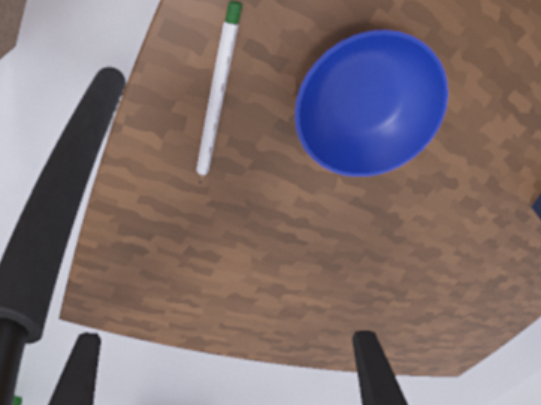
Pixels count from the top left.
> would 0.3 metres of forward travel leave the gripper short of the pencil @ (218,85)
No
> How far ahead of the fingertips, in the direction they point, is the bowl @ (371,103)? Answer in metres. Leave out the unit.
0.199
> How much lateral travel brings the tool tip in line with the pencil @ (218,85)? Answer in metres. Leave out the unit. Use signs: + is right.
-0.005
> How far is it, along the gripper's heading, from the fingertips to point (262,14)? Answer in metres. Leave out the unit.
0.201
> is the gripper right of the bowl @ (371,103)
No
